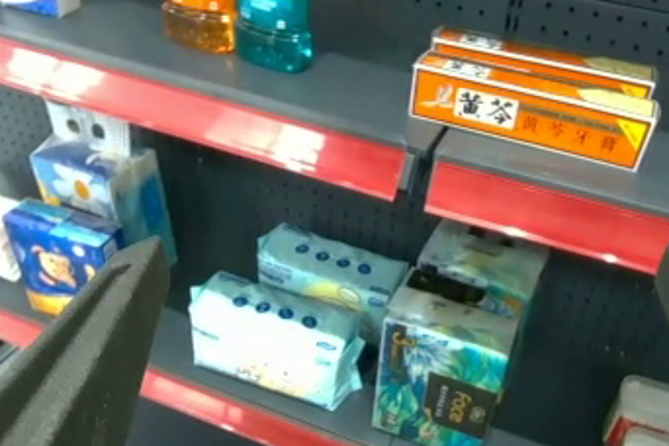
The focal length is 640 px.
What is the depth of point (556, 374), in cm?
85.8
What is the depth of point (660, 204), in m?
0.454
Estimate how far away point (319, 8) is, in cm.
72.8
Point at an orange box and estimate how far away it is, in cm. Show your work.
Pixel: (585, 122)
Edge pixels: (413, 79), (651, 137)
Size in the image = √((651 − 413)² + (137 − 79)²) = 245 px
Actual size ≈ 18.6 cm
Distance = focal length × actual size / size in the image = 640 × 18.6 / 245 = 48.6 cm
